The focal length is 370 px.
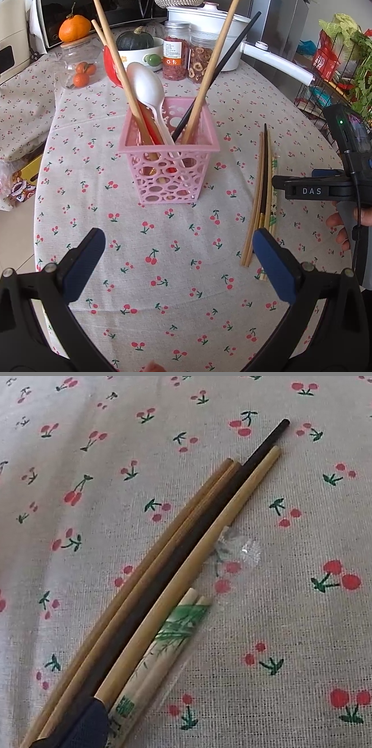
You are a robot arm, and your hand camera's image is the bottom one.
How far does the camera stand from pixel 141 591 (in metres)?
0.136

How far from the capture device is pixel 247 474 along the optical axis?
0.150m

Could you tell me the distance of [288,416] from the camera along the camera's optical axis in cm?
16.2

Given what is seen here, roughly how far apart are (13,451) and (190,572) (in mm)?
152

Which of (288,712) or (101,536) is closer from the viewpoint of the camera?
(288,712)

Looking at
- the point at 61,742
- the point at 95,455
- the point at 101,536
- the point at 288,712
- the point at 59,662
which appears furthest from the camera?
the point at 95,455

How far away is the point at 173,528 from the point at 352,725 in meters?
0.099

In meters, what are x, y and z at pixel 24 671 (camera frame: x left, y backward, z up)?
(0.070, -0.139, -0.043)

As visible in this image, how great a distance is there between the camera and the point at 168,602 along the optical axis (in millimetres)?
130

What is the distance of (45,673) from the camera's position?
0.136 metres

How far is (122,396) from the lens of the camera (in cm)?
20.0

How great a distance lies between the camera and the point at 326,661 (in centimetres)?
10.9

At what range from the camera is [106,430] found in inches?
7.45

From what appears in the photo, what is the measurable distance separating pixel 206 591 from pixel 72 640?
57 mm

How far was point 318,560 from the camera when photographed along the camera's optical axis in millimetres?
126

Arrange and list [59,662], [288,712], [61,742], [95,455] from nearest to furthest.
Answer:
[61,742]
[288,712]
[59,662]
[95,455]

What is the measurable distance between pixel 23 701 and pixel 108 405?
0.529ft

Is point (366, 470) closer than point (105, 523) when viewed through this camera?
Yes

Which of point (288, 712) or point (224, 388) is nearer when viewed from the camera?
point (288, 712)

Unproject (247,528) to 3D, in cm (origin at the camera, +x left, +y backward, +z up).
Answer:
(-2.3, -13.9, 1.3)

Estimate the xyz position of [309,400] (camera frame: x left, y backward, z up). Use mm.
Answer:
(-58, -164, 83)

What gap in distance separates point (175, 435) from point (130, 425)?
0.097ft

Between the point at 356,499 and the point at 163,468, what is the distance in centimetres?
8.6
